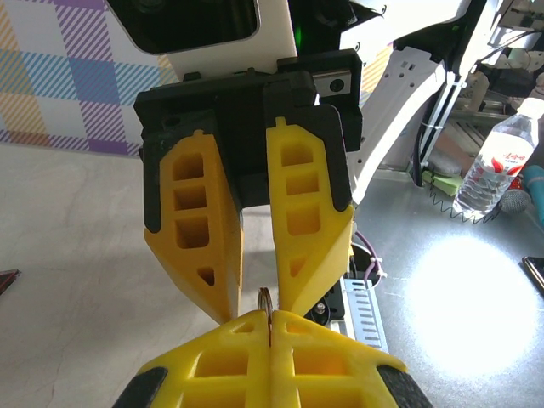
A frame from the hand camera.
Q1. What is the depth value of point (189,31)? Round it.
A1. The image puts point (189,31) at a depth of 11 cm.

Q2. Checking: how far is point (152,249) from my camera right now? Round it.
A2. The estimated depth of point (152,249) from the camera is 10 cm.

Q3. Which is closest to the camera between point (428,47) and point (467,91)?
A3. The nearer to the camera, of point (428,47) and point (467,91), is point (428,47).

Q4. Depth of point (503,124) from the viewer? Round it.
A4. The camera's distance to point (503,124) comes out to 56 cm.

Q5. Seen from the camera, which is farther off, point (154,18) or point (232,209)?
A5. Given point (154,18) and point (232,209), the farther one from the lens is point (232,209).

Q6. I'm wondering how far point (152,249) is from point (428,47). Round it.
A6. The straight-line distance between point (428,47) and point (152,249) is 40 cm.

